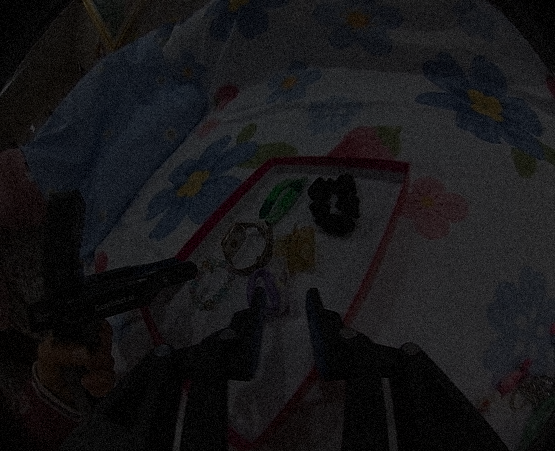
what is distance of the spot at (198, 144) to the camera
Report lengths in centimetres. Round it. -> 51
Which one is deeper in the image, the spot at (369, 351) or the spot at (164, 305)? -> spot at (164, 305)
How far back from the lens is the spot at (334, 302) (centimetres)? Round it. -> 16
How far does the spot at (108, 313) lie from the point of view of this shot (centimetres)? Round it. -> 10
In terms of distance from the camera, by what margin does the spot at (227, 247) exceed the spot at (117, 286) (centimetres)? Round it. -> 12
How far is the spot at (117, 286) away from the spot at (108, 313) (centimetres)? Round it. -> 2
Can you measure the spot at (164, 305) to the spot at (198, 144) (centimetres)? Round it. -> 44
